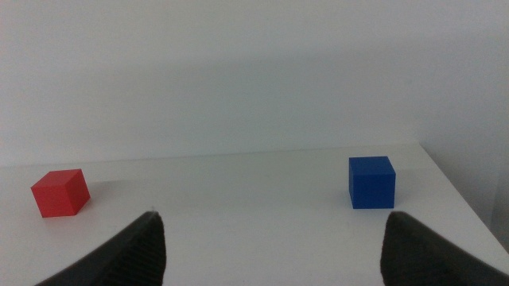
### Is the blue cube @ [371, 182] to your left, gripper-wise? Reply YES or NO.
NO

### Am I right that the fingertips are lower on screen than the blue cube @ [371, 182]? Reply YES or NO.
YES

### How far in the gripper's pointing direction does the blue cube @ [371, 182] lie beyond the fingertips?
301 mm

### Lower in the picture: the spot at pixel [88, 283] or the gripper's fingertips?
the spot at pixel [88, 283]

